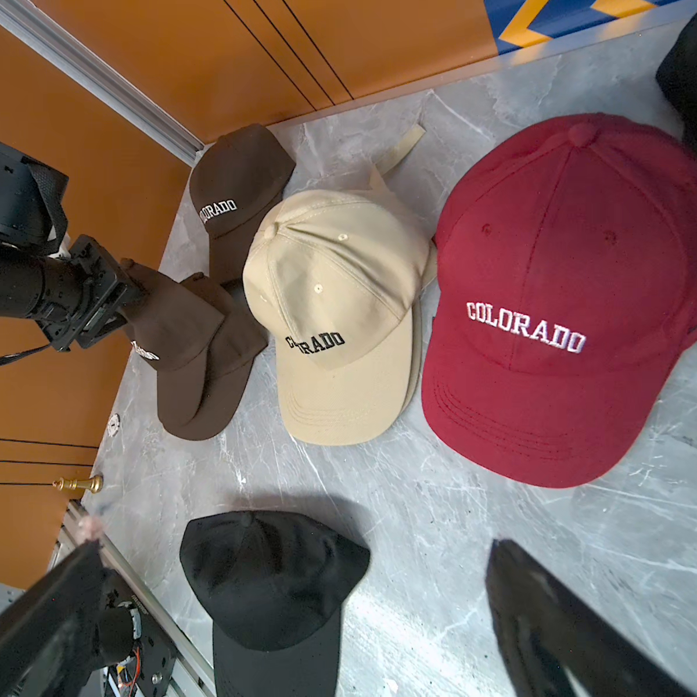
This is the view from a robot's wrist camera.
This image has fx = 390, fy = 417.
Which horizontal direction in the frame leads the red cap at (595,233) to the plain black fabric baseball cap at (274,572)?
Left
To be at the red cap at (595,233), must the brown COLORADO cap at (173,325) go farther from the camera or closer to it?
Closer
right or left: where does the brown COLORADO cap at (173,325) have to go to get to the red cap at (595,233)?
Right
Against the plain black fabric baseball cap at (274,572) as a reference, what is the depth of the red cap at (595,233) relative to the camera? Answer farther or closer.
Closer
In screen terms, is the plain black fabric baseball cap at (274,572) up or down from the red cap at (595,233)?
Down
